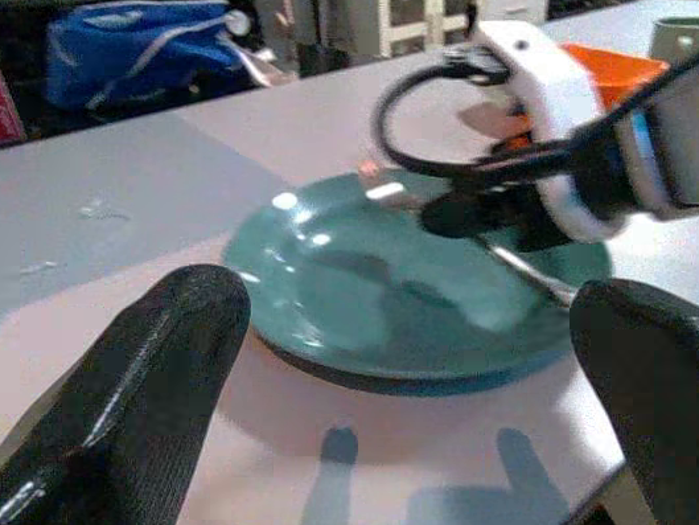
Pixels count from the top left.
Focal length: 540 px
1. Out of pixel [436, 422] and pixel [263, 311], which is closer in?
Pixel [436, 422]
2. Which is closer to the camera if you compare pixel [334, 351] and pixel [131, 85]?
Pixel [334, 351]
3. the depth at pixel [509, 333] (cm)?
28 cm
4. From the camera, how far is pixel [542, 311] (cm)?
29 cm
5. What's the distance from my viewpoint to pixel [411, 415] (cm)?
25 cm
